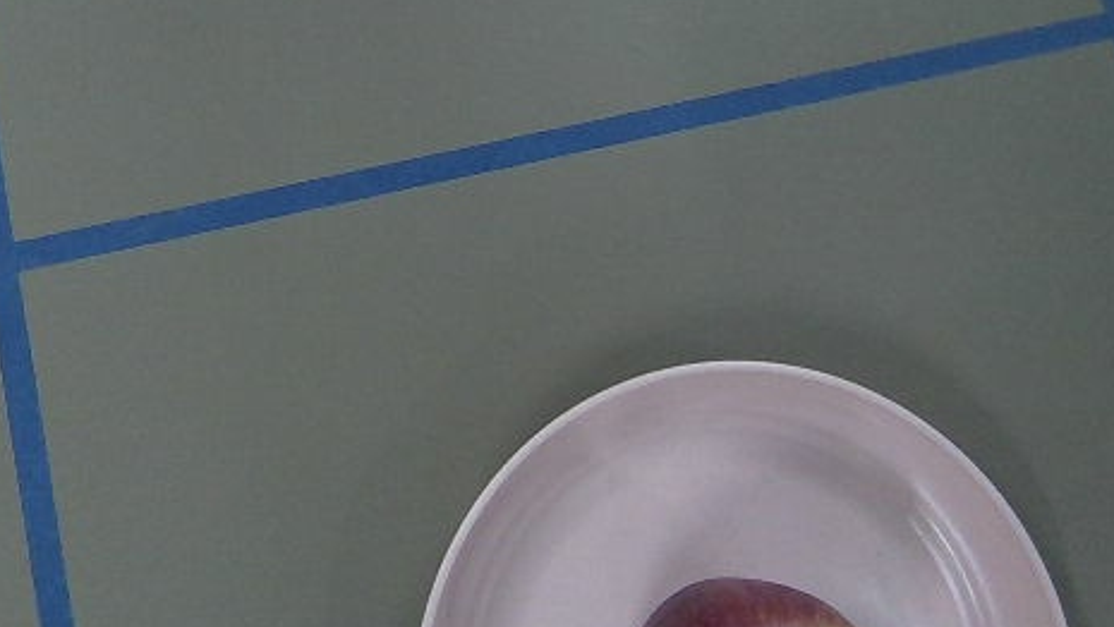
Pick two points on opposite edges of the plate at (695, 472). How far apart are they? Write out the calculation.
Physical size ≈ 19.0 cm
Edges: (437, 575), (1048, 575)
Size in the image = 1048 - 437 = 611 px
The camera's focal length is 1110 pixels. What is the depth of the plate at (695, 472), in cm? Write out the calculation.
Distance from the camera = focal length * physical size / size in the image = 1110 * 19.0 / 611 = 34.5 cm
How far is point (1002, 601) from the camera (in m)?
0.351
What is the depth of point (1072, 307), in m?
0.386
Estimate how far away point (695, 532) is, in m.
0.360
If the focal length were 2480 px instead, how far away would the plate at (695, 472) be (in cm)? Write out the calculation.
Distance from the camera = focal length * physical size / size in the image = 2480 * 19.0 / 611 = 77.1 cm
